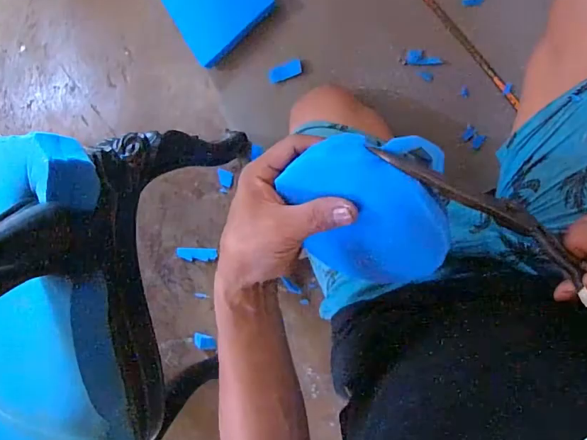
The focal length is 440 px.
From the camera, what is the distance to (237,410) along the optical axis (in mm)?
360

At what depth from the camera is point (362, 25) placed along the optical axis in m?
0.647

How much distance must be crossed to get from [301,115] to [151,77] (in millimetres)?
386

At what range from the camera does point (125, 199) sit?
0.446m

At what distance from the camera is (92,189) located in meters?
0.389

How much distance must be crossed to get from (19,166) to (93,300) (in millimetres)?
147

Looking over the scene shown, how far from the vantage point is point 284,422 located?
36.4 centimetres

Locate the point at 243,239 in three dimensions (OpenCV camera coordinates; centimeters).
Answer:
(-3.6, 1.4, 31.0)

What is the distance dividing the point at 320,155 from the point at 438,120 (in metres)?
0.434

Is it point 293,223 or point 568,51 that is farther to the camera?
point 568,51

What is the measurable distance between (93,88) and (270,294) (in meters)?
0.767

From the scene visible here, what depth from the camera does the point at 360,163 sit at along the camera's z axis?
0.265 meters

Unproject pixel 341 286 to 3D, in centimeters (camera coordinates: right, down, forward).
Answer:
(5.3, 7.5, 48.5)

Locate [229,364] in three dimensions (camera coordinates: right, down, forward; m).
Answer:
(-0.057, 0.122, 0.354)

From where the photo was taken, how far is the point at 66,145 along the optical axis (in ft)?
1.221

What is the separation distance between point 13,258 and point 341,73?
54.6cm

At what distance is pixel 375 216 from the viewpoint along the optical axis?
284 millimetres

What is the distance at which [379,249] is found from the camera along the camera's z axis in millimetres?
308

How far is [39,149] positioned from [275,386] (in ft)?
0.951
